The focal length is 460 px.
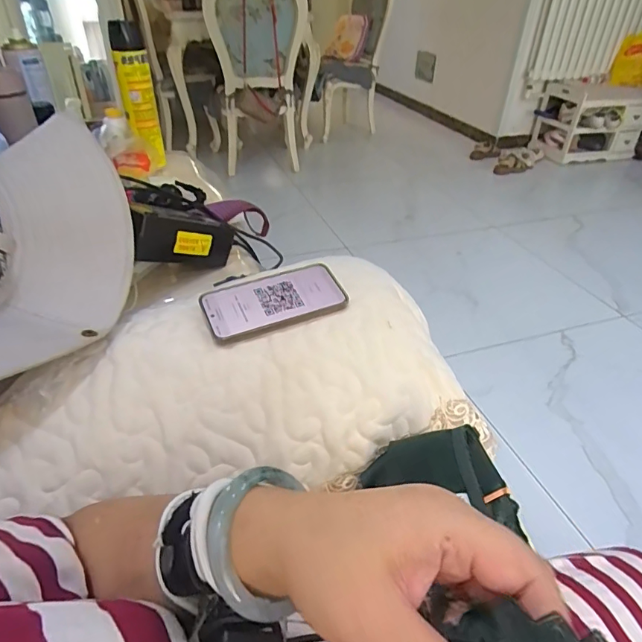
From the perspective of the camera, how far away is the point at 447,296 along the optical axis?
179.4 centimetres

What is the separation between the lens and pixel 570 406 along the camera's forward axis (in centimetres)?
137.1

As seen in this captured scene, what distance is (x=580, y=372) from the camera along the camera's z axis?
1492 mm

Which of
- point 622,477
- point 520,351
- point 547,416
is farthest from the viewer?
point 520,351

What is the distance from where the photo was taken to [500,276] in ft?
6.33

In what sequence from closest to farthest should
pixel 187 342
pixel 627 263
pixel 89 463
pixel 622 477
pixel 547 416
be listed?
pixel 89 463
pixel 187 342
pixel 622 477
pixel 547 416
pixel 627 263

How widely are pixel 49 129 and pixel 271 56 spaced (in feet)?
7.05

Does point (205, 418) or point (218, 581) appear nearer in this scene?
point (218, 581)

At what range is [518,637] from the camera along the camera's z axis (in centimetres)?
17.3

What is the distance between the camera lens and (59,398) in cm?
42.1

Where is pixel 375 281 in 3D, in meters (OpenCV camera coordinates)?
(0.064, -0.046, 0.545)

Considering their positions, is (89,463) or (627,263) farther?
(627,263)

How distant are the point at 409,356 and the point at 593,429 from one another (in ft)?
3.55

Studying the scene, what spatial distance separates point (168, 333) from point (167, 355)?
2.6 centimetres

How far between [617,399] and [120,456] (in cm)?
147.1

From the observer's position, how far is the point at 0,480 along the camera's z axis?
39.4cm

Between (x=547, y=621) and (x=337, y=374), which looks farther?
(x=337, y=374)

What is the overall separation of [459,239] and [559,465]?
1218mm

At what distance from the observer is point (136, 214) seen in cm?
57.4

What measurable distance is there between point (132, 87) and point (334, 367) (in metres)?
0.78

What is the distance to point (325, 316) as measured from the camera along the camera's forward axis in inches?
19.72

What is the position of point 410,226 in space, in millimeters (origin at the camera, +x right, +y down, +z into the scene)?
(426, -451, 2205)

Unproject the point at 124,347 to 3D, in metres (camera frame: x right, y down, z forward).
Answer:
(-0.198, 0.027, 0.468)
